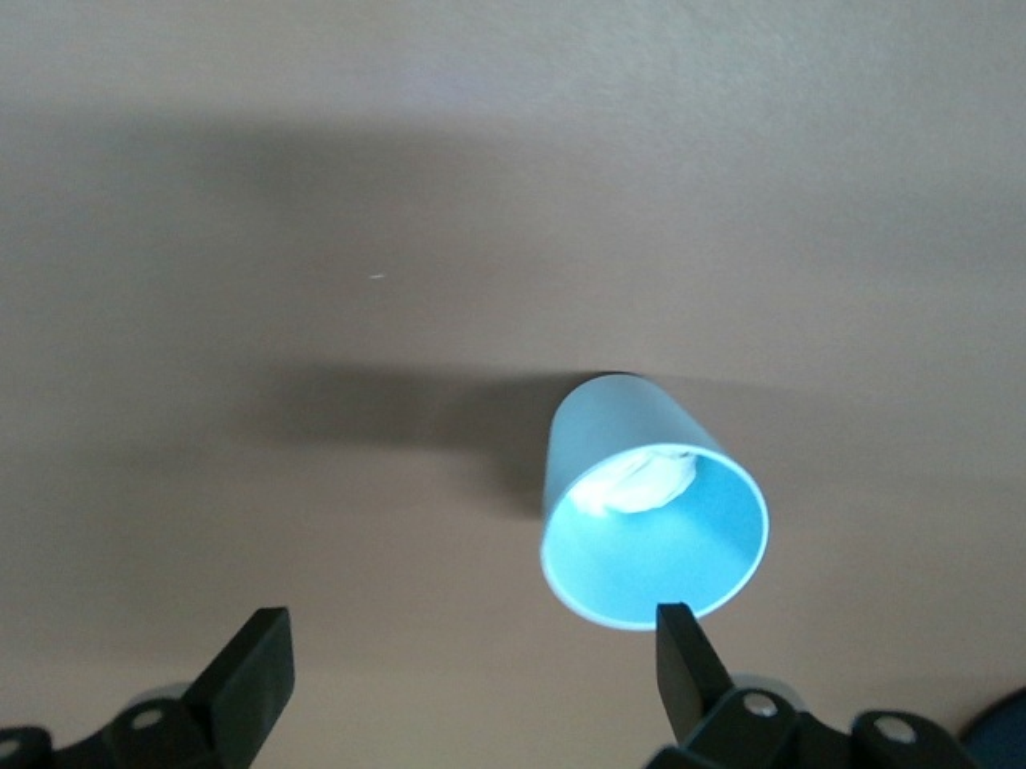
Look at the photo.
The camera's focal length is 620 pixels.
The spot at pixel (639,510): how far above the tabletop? About 0.9 inches.
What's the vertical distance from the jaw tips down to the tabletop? About 4.6 inches.
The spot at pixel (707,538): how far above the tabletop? About 2.0 inches.
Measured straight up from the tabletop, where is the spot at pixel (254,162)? About 0.0 inches.
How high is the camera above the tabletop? About 9.5 inches.
